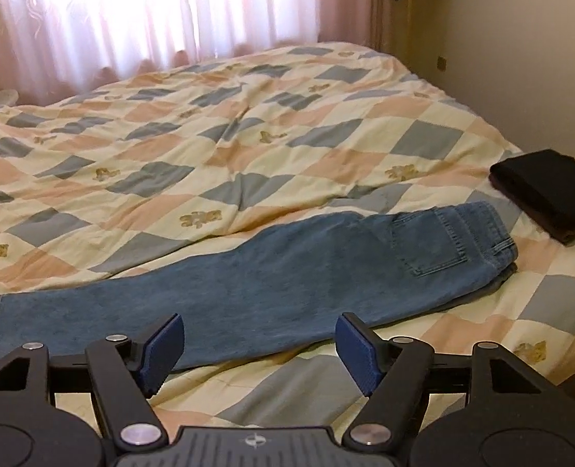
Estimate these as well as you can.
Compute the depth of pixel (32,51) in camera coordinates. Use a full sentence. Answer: In this image, the depth of pixel (32,51) is roughly 154 centimetres.
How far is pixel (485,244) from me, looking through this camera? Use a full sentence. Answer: Pixel (485,244) lies at roughly 62 centimetres from the camera.
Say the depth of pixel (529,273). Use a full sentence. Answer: From the lens, pixel (529,273) is about 60 centimetres away.
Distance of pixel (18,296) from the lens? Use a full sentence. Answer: Pixel (18,296) sits 56 centimetres from the camera.
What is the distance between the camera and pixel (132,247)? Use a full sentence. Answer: The estimated depth of pixel (132,247) from the camera is 70 centimetres.
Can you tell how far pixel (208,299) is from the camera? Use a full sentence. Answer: From where the picture was taken, pixel (208,299) is about 58 centimetres away.
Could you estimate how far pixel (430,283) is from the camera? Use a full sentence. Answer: The distance from the camera to pixel (430,283) is 59 centimetres.
